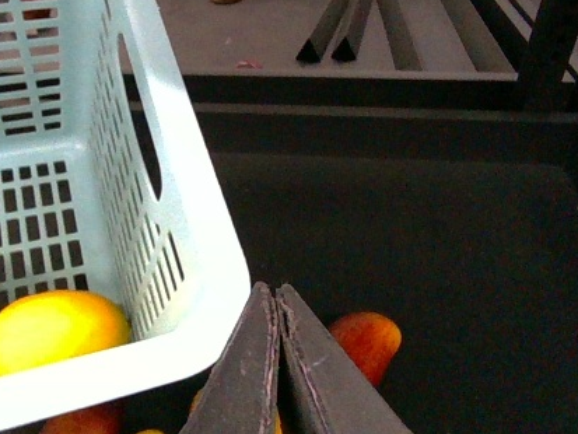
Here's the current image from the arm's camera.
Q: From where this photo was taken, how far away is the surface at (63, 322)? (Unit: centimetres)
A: ~31.4cm
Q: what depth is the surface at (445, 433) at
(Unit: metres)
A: ~0.503m
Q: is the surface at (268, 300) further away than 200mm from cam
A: no
